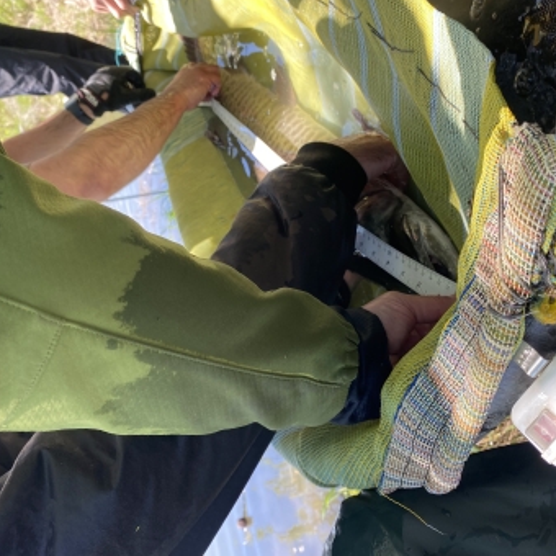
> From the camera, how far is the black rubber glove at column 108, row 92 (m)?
1.69 m
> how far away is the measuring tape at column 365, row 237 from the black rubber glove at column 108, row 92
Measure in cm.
79 cm
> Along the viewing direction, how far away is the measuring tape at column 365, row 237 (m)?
1.24 m
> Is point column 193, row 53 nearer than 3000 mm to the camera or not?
Yes
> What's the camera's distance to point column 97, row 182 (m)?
1.30 m
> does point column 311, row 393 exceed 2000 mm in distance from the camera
No
